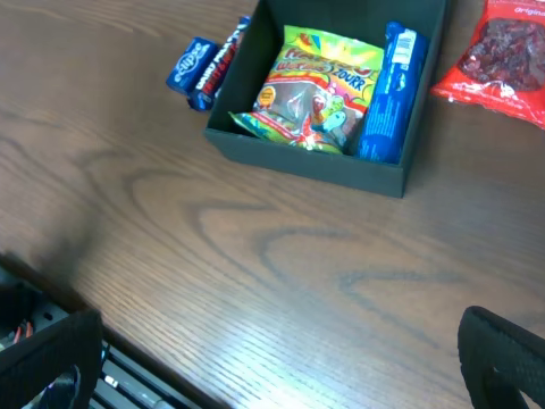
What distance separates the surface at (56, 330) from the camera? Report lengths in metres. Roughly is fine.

About 0.08 metres

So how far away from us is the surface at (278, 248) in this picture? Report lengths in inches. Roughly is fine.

About 16 inches

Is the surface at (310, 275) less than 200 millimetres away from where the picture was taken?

No

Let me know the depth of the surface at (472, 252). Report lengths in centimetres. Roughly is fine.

About 34 centimetres

